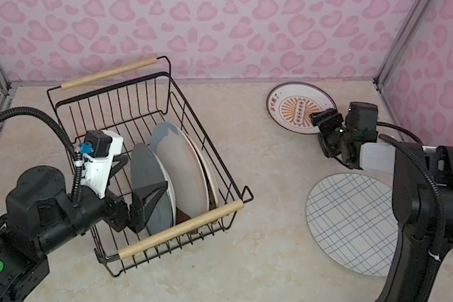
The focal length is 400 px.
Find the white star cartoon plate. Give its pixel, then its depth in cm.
(205, 171), 78.5 cm
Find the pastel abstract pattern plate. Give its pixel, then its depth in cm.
(186, 159), 80.7 cm
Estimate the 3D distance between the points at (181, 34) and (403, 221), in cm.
74.2
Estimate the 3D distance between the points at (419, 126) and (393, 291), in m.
0.630
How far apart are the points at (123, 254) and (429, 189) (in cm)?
48.6
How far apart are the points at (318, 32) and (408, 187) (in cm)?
65.7
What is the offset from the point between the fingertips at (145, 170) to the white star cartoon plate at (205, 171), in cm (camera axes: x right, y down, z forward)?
11.0, 1.9, 13.2
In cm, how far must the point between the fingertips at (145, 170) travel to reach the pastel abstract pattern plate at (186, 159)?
17.0
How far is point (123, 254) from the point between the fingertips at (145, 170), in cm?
16.3
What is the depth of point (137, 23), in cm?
110.2
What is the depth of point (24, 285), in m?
0.471
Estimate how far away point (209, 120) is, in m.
1.151
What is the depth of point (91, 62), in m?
1.206
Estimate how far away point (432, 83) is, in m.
1.045
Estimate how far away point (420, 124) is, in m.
1.097
